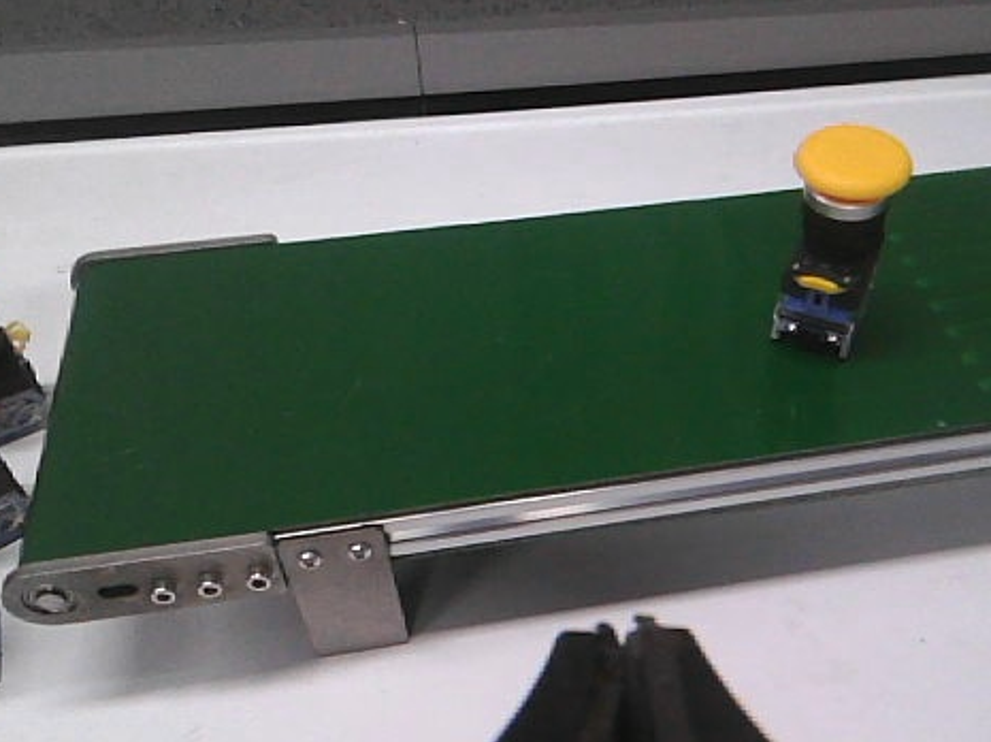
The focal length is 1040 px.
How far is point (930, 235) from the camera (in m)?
0.438
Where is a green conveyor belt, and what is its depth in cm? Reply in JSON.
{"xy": [248, 389], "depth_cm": 37.3}
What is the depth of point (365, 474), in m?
0.347
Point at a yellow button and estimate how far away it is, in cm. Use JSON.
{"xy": [845, 163], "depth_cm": 33.3}
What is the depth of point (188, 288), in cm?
40.8
